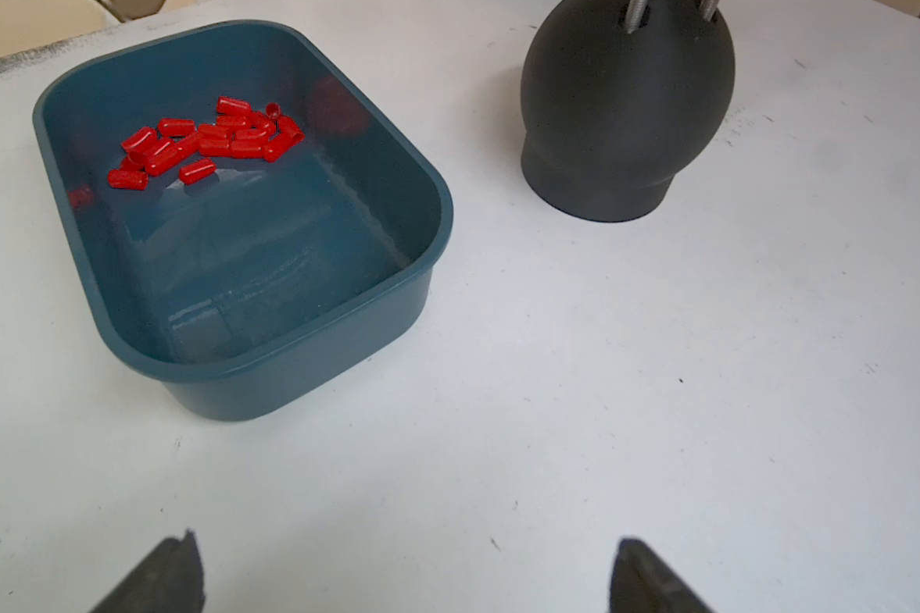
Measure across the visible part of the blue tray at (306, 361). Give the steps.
True span ≈ 16.6 cm
Opposite edges: (77, 270), (423, 155)
Span in pixels = √((423 - 77)² + (270 - 155)²) = 365 px
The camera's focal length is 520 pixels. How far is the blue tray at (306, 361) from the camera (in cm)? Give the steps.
Distance = focal length · true span / span in pixels = 520 · 16.6 / 365 = 23.6 cm
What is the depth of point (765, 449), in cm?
24.5
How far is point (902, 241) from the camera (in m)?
0.324
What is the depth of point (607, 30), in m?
0.277
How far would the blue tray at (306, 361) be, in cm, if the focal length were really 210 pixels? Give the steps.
Distance = focal length · true span / span in pixels = 210 · 16.6 / 365 = 9.6 cm
